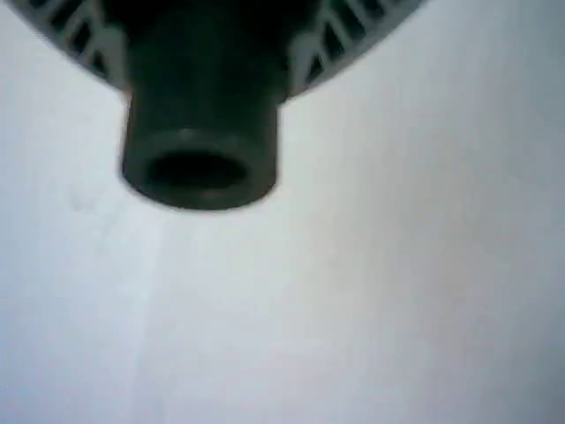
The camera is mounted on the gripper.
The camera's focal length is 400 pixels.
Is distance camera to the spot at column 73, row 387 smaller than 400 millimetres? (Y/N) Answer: Y.
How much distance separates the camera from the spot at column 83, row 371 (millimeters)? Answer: I'd say 253 millimetres.
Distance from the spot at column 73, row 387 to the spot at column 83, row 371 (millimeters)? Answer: The distance is about 11 millimetres.
